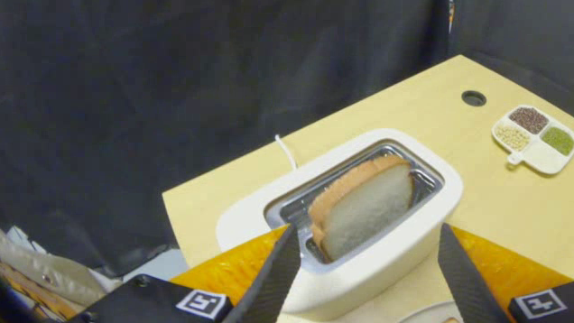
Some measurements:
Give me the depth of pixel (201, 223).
428 mm from the camera.
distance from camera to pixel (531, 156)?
Roughly 361 mm from the viewpoint.
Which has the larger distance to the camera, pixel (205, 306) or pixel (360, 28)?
Pixel (360, 28) is further away.
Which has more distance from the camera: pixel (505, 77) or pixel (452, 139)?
It would be pixel (505, 77).
